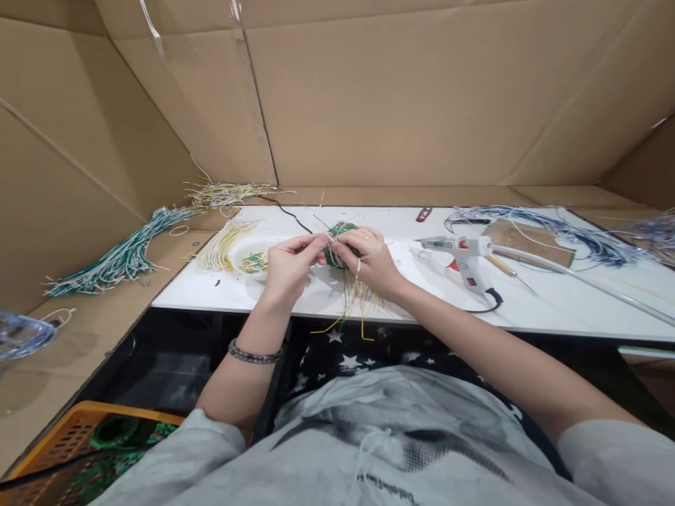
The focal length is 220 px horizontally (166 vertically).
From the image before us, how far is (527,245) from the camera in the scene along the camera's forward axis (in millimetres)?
449

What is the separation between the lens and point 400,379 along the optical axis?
385 millimetres

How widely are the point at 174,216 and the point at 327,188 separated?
0.464 metres

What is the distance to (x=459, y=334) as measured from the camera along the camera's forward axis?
10.64 inches

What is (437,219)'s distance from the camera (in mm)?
548

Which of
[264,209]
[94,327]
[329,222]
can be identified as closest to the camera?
[94,327]

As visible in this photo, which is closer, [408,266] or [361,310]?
[361,310]

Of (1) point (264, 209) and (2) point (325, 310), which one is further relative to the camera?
(1) point (264, 209)

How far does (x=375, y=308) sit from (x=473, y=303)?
0.142 m

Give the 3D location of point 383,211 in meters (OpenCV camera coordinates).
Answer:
(0.117, -0.144, 0.589)

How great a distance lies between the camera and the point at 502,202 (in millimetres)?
623

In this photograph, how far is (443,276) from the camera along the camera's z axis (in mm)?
389

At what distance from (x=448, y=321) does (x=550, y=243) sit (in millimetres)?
348

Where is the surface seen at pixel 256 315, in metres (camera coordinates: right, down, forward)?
(-0.098, 0.101, 0.259)

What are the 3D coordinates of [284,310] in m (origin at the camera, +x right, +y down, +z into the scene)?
(-0.067, 0.095, 0.271)

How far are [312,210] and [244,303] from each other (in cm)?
37.4

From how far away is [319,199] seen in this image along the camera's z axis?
2.138 feet

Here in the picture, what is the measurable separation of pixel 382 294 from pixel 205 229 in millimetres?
449

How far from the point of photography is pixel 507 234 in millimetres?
477

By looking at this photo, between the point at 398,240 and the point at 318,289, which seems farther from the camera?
the point at 398,240

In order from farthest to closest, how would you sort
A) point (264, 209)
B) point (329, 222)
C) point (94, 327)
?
1. point (264, 209)
2. point (329, 222)
3. point (94, 327)

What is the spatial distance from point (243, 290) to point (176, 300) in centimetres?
10.8

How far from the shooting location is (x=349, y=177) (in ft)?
2.443
